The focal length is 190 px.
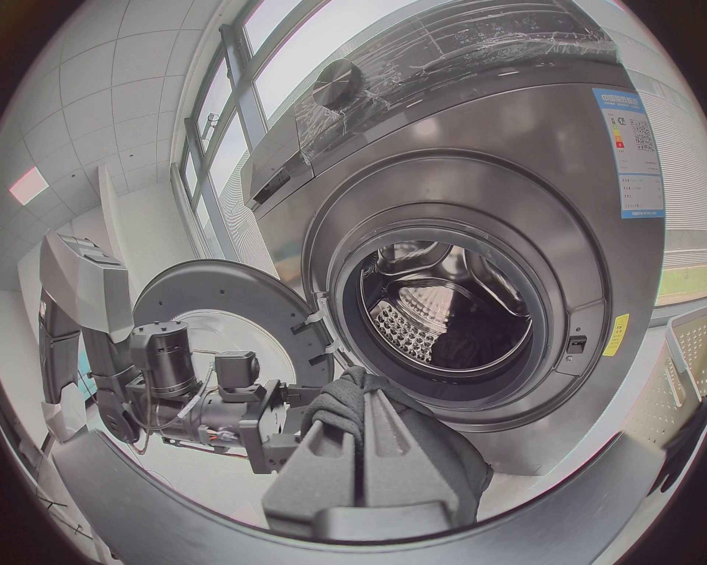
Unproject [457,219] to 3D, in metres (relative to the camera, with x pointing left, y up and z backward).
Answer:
(-0.100, 0.061, -0.167)

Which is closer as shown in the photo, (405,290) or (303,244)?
(303,244)

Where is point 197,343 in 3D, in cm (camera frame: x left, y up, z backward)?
(27.1, -10.8, -26.6)

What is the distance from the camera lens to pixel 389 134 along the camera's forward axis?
154 mm

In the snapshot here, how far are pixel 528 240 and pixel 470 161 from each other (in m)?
0.088

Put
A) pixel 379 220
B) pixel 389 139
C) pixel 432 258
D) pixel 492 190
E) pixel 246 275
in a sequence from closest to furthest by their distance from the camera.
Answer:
1. pixel 492 190
2. pixel 389 139
3. pixel 379 220
4. pixel 246 275
5. pixel 432 258

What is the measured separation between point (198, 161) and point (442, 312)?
10.349 feet

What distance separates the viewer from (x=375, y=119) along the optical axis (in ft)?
0.496

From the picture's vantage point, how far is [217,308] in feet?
0.909

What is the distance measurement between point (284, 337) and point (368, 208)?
0.259m

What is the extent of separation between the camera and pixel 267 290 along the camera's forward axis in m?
0.304

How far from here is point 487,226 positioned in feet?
0.500

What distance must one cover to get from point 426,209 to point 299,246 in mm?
215

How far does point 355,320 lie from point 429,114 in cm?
32.9

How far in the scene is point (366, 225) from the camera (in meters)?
0.231

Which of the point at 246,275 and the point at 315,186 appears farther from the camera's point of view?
the point at 246,275

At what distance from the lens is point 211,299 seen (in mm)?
272

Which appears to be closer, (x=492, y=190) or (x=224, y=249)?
(x=492, y=190)

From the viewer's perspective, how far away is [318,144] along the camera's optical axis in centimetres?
19.5

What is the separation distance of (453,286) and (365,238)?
1.169ft

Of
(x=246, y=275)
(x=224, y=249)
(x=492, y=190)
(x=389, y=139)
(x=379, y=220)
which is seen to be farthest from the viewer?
(x=224, y=249)

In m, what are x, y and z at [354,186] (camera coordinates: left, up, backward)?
(-0.001, 0.112, -0.210)

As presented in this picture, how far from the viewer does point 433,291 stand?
1.745 ft
